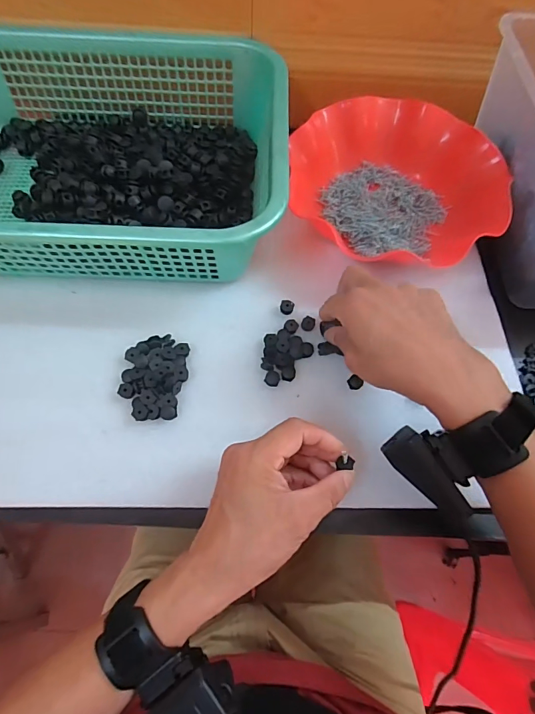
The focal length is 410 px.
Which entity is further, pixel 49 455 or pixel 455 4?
pixel 455 4

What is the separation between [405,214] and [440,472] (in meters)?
0.30

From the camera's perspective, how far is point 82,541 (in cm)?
95.1

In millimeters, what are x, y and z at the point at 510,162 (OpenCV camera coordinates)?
(250, -199, 421)

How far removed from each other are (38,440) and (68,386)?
5.1 centimetres

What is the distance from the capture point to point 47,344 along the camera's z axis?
0.38 m

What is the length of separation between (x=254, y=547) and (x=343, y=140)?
17.19 inches

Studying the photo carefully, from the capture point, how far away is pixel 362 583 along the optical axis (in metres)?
0.47

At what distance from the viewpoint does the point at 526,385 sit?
0.40 m

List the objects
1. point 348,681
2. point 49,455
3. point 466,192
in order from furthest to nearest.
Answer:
point 466,192 → point 348,681 → point 49,455

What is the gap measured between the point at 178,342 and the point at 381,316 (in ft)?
0.62

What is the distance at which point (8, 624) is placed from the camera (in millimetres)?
936

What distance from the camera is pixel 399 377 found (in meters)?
0.29

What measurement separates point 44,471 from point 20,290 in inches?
7.12

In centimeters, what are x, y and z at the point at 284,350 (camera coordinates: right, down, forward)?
(1.6, -0.7, 38.6)

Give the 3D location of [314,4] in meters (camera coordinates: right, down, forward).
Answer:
(0.050, -0.374, 0.435)

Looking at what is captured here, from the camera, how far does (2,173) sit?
481 millimetres

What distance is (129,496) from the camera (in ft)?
1.10

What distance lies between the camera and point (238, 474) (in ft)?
0.89

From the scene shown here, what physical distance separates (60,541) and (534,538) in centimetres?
98.6

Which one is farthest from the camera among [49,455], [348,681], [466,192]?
[466,192]

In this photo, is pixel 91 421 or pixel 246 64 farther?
pixel 246 64
